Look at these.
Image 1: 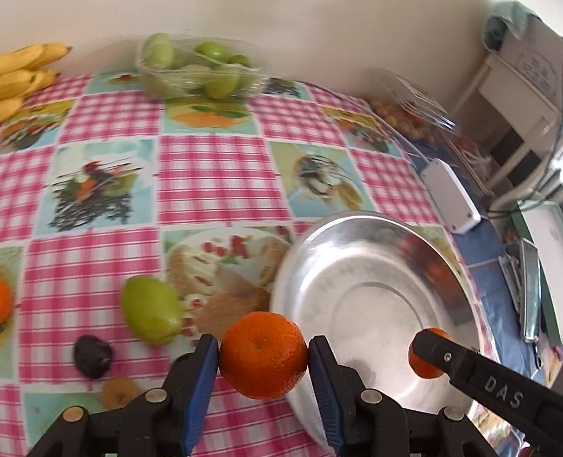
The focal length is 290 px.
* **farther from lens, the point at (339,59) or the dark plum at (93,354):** the point at (339,59)
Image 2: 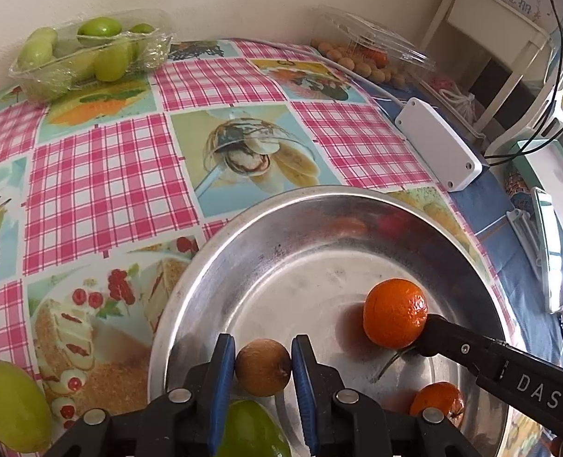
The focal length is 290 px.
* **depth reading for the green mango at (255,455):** 8.4 cm
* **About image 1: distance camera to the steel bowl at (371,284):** 25.9 cm
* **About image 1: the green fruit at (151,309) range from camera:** 15.2 cm
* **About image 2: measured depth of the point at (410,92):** 41.9 cm
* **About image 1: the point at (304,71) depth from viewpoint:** 46.3 cm
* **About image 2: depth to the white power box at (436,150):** 27.6 cm
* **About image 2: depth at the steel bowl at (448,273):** 18.2 cm
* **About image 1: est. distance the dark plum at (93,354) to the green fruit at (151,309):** 4.9 cm
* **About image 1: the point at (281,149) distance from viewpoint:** 33.0 cm
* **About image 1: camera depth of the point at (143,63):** 28.1 cm
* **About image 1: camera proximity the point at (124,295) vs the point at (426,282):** the point at (124,295)
